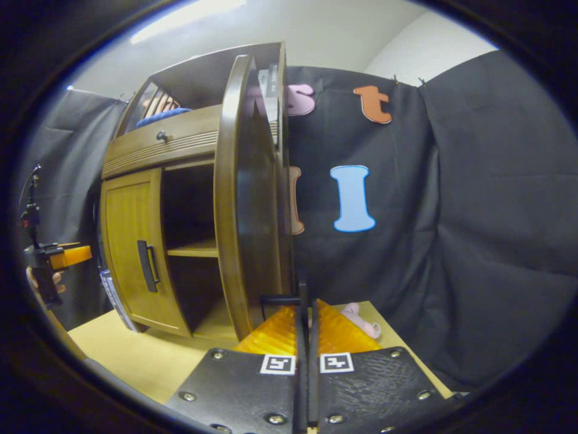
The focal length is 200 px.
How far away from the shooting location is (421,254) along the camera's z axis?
28.35 inches

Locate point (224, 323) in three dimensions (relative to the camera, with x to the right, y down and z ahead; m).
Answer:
(-0.195, 0.346, 0.461)

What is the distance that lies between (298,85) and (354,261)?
38.64 inches

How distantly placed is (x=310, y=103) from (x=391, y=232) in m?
0.751

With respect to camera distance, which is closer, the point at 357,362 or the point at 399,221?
the point at 357,362

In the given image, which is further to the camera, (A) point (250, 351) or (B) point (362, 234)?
(B) point (362, 234)

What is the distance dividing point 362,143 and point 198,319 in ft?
3.172

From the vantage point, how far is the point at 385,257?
0.725 m

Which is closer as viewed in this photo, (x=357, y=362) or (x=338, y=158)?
(x=357, y=362)

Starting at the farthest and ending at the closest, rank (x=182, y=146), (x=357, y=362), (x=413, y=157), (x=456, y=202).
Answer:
(x=413, y=157) > (x=456, y=202) > (x=182, y=146) > (x=357, y=362)

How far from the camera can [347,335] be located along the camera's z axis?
8.0 centimetres

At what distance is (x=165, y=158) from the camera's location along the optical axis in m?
0.350

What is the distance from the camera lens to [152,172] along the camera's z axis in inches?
14.07

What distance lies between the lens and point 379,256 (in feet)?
2.372

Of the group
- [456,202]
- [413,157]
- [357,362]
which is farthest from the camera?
[413,157]

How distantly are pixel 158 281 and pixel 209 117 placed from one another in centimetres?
43.7

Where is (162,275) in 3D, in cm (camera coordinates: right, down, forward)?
(-29.8, 14.8, 36.1)

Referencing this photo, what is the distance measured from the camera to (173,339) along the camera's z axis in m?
0.364

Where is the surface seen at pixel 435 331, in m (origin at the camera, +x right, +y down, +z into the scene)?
(0.730, 0.670, 0.600)

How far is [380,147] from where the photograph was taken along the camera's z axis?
0.731 meters

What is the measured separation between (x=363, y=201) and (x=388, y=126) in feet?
1.479

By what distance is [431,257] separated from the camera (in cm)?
71.7

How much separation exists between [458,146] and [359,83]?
2.051ft
